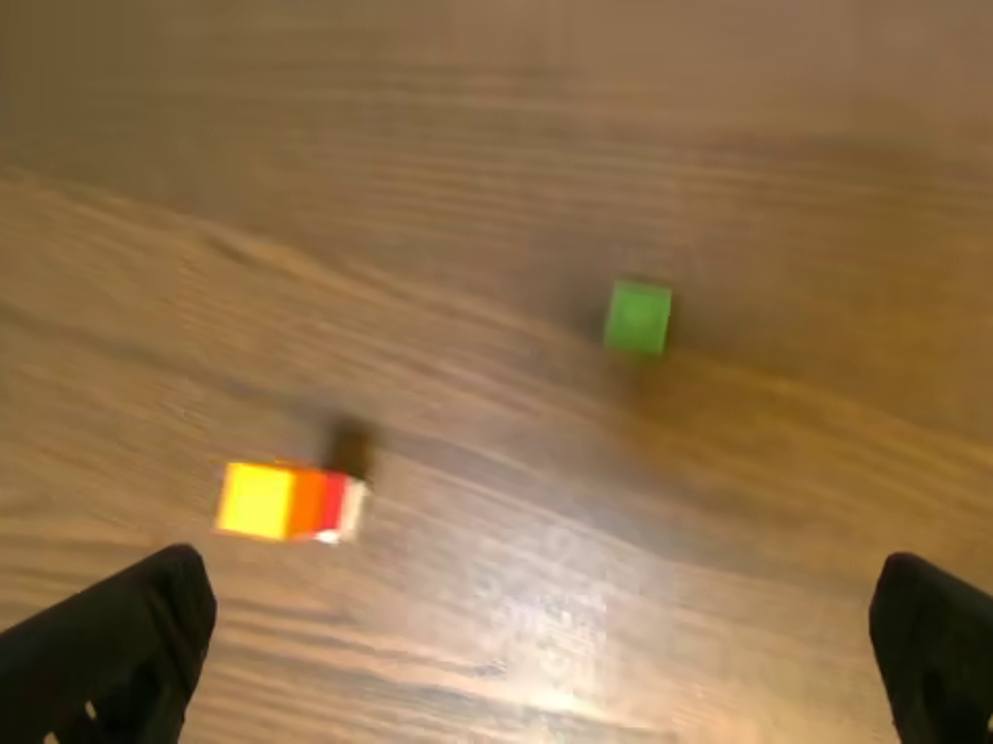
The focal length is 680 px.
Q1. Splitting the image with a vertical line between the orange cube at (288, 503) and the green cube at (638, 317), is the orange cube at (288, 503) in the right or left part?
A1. left

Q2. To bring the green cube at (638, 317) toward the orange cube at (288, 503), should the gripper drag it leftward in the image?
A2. yes

